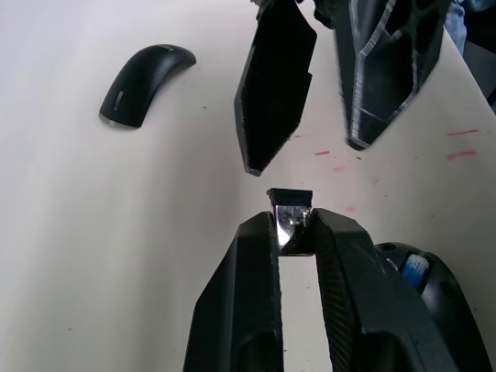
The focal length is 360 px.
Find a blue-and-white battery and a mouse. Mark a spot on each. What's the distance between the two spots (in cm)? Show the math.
Blue-and-white battery: pixel (416, 268), depth ≈ 19.7 cm
Mouse: pixel (151, 67), depth ≈ 35.9 cm
Offset across the image ≈ 25.4 cm
Depth offset = 35.9 − 19.7 = 16.2 cm
Total distance = √(offset across the image² + depth offset²) = √(25.4² + 16.2²) = 30.1 cm
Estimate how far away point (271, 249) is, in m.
0.08
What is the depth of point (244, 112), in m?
0.15
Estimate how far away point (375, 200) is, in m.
0.25
